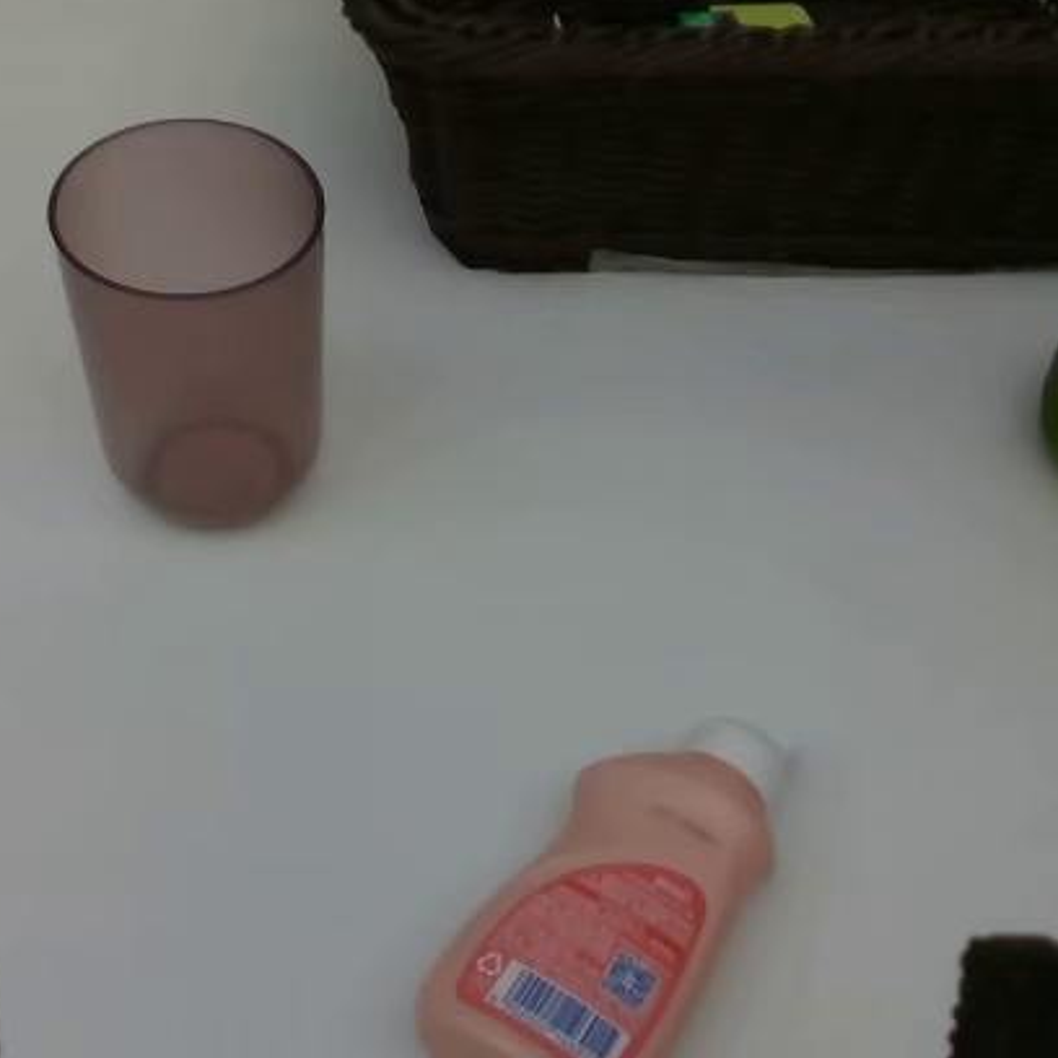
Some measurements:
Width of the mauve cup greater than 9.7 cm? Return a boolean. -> False
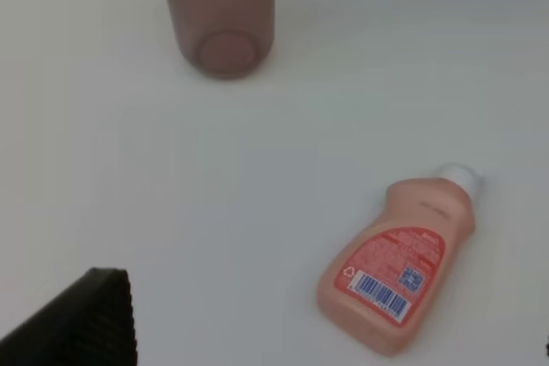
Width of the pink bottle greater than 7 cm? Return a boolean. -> False
